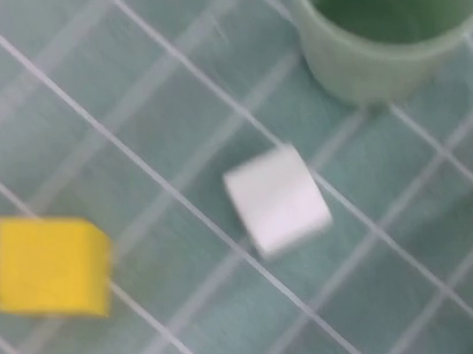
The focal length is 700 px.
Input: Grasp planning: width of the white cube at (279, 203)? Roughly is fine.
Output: 3 centimeters
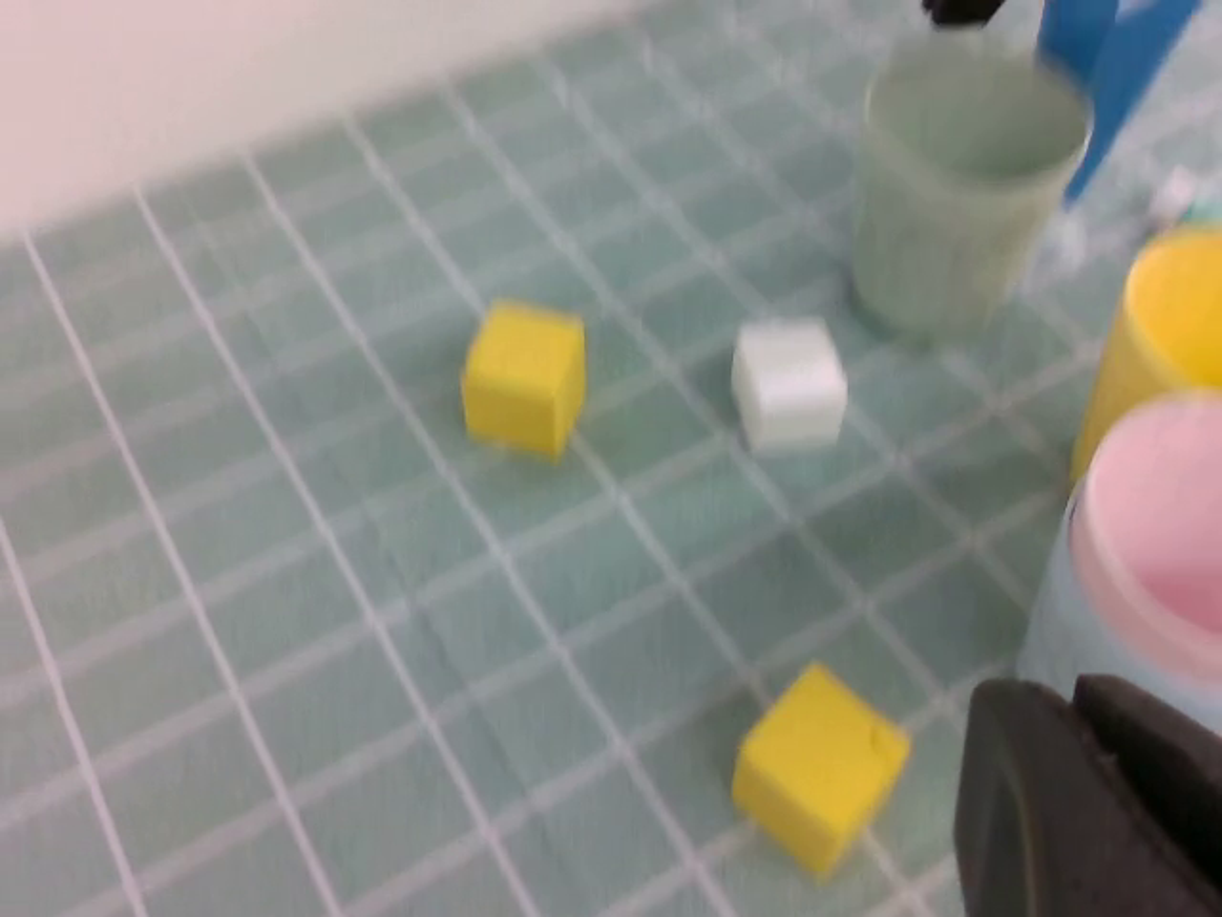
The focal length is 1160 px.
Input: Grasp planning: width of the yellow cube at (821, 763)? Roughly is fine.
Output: 4 centimeters
